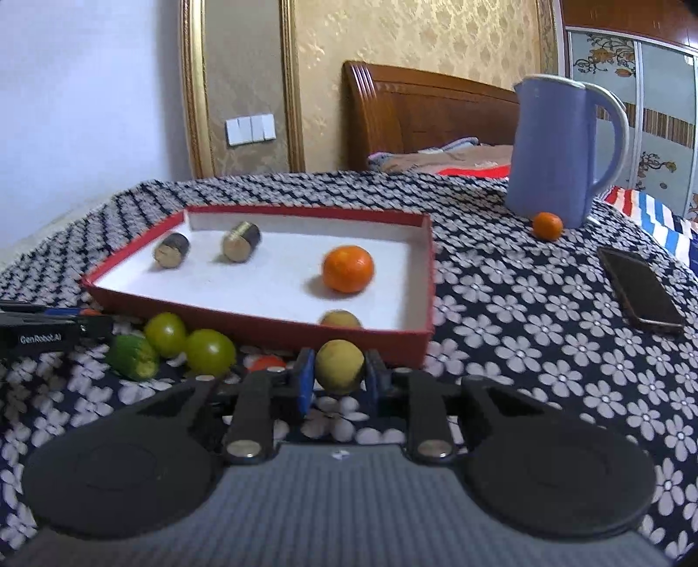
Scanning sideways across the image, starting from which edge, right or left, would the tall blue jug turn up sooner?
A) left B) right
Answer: B
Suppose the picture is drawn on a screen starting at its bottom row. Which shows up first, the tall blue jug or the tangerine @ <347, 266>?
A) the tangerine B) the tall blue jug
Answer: A
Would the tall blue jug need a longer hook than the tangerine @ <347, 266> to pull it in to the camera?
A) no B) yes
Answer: B
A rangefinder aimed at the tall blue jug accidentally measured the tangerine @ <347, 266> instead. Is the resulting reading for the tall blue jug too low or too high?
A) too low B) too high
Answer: A
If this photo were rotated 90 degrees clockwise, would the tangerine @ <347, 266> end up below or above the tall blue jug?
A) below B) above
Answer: B
